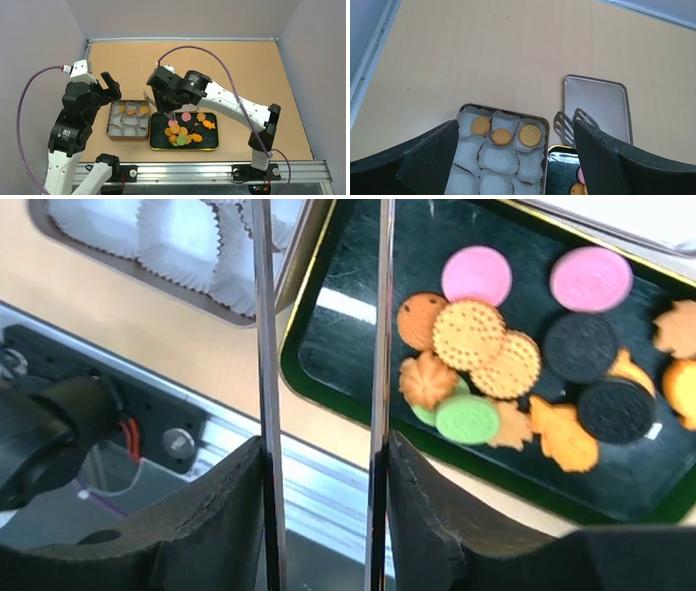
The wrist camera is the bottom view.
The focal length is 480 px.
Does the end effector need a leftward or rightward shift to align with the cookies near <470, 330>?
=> Right.
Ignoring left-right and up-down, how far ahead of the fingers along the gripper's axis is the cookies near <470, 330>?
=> 14.9 centimeters.
